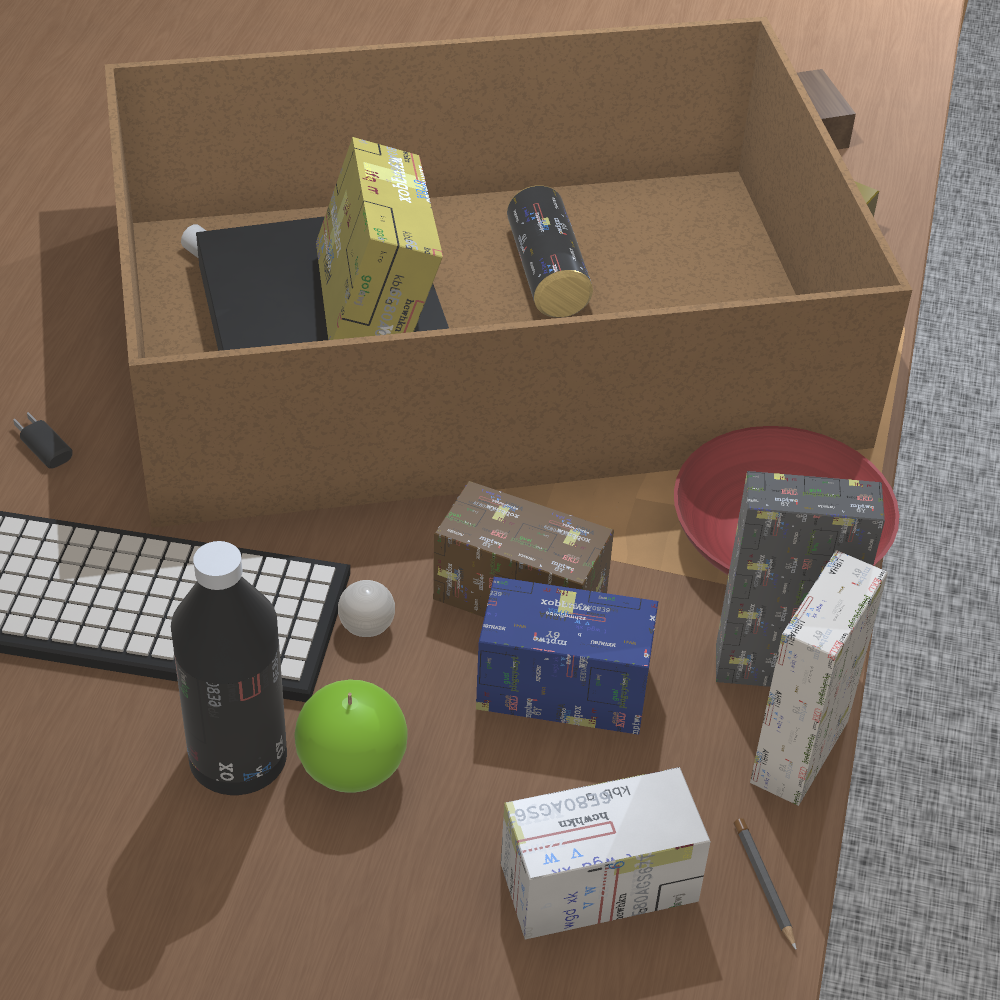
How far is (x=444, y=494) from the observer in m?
1.533

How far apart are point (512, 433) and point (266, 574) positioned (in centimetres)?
22.4

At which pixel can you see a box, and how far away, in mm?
(514, 548), 1393 mm

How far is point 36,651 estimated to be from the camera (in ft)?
4.564

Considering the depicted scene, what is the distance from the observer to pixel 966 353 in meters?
2.720

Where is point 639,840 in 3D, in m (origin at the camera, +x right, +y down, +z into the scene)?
(0.090, 0.219, 1.220)

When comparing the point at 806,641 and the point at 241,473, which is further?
the point at 241,473

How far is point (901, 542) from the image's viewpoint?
2452 mm

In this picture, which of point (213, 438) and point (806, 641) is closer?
point (806, 641)

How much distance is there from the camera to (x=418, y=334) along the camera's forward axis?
1412 millimetres

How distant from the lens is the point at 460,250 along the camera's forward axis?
5.753ft

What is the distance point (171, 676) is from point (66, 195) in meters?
0.611

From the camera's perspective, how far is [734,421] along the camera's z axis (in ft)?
5.040

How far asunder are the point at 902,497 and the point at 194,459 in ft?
4.283

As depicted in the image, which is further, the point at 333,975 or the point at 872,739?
the point at 872,739

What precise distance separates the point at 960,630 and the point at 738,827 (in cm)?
111.9

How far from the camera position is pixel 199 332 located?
5.445 feet

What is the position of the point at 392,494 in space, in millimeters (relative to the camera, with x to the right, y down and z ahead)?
(-86, -4, 1522)
